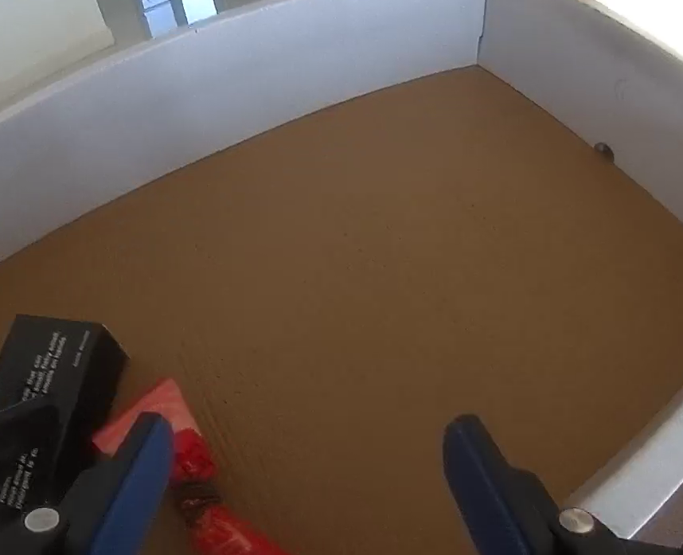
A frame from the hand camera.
> Which one is deeper in the image, the spot at pixel column 14, row 150 or the spot at pixel column 21, row 536?
1) the spot at pixel column 14, row 150
2) the spot at pixel column 21, row 536
1
> What's nearer the camera in this picture, the spot at pixel column 471, row 351 or the spot at pixel column 271, row 51?
1) the spot at pixel column 271, row 51
2) the spot at pixel column 471, row 351
2
> Please tell me the depth of the spot at pixel column 251, row 334 as seen from the camera.
1) 61.1 cm
2) 38.3 cm
3) 24.0 cm
4) 15.0 cm
3
> From this vantage point, how far off is the spot at pixel column 524, row 413?
1) 205.7 cm
2) 44.5 cm
3) 95.7 cm
4) 20.7 cm
4
